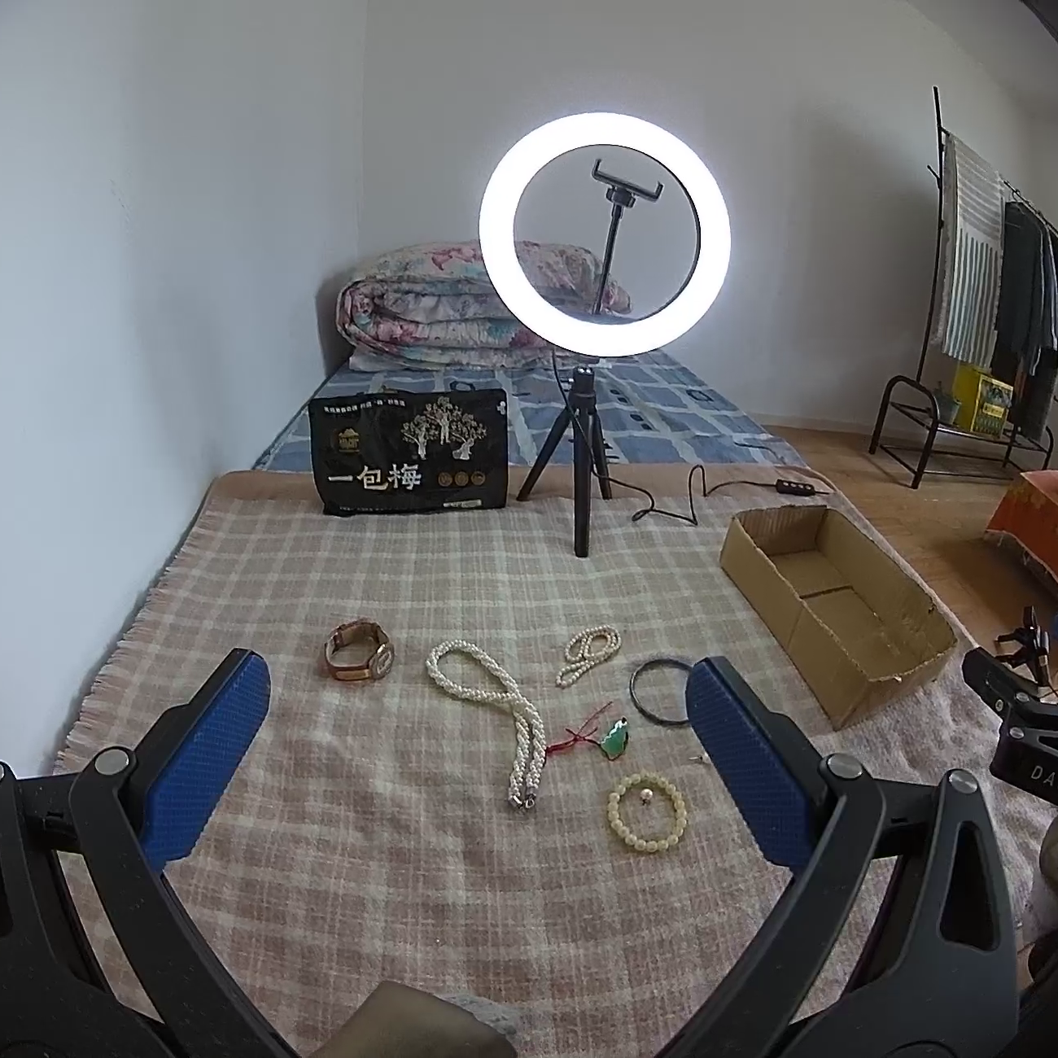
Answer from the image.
The estimated width of the black snack bag is 145 mm.
In camera coordinates, the black snack bag has a depth of 588 mm.
The camera's distance to the brown watch comes out to 395 mm.
